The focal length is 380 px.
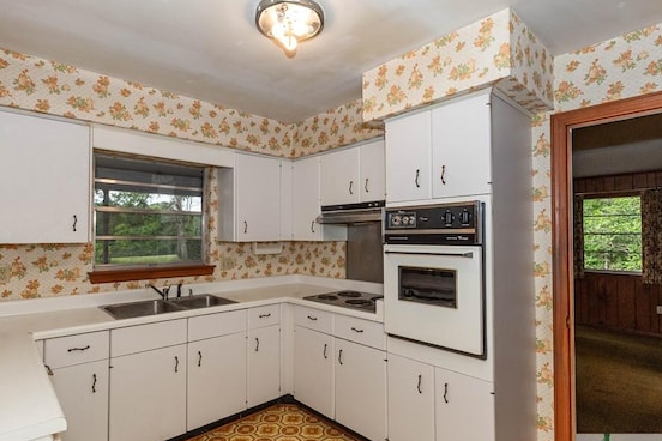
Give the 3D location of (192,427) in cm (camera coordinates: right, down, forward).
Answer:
(-99, 147, 262)

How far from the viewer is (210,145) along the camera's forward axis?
3.19m

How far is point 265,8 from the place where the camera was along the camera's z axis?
1798 mm

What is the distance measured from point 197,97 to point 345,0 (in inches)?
67.1

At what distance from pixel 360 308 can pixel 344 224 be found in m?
0.97

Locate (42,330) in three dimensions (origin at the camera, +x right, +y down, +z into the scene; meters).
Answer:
(-1.61, 0.61, 2.04)

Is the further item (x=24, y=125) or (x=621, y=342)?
(x=621, y=342)

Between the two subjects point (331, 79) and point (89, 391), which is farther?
point (331, 79)

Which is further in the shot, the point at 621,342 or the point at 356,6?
the point at 621,342

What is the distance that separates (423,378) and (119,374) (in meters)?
1.88

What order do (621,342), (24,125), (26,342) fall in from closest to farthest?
(26,342) < (24,125) < (621,342)

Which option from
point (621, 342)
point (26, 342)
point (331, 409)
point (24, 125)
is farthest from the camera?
point (621, 342)

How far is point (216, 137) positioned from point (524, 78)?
232cm

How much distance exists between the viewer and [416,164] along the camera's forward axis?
233 cm

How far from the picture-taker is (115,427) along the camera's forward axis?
2274mm

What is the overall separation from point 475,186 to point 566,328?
1.06 meters

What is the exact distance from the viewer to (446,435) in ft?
7.08

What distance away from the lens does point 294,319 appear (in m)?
3.19

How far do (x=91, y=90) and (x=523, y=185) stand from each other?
9.40 feet

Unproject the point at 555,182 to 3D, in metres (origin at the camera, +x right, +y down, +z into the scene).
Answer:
(1.34, -0.22, 2.33)

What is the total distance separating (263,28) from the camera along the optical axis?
1933mm

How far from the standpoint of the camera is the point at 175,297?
3093mm

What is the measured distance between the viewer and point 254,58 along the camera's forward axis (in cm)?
237
